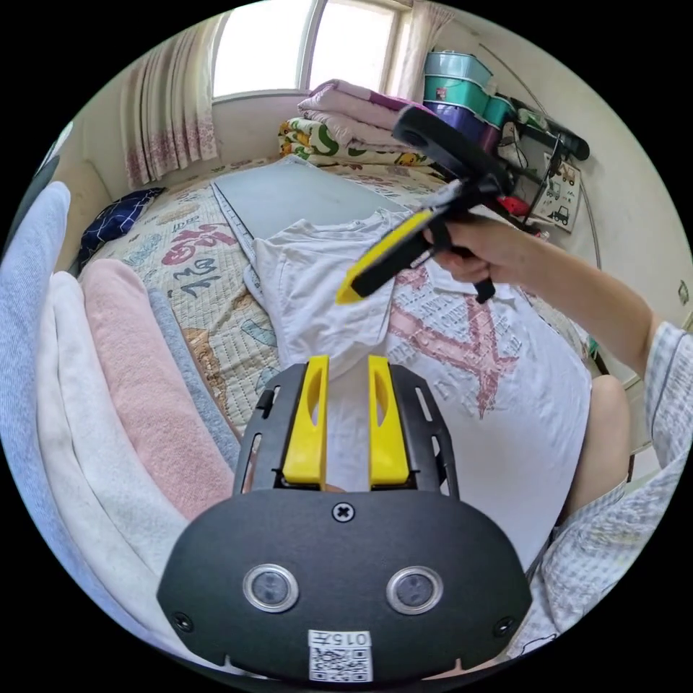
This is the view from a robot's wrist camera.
Depth to the spot at (503,459), please.
[1] 0.104 meters
[2] 0.207 meters
[2] 0.207 meters
Estimate depth: the spot at (514,443).
[1] 0.101 meters
[2] 0.069 meters
[3] 0.149 meters
[4] 0.218 meters
[4] 0.218 meters
Work out how far the spot at (434,323) is from the camera's viewpoint.
[1] 0.081 meters
[2] 0.573 meters
[3] 0.156 meters
[4] 0.299 meters
[4] 0.299 meters
Camera distance of the spot at (445,290)?
[1] 0.342 meters
[2] 0.597 meters
[3] 0.196 meters
[1] 0.342 meters
please estimate depth for the spot at (295,323)
[1] 0.172 meters
[2] 0.283 meters
[2] 0.283 meters
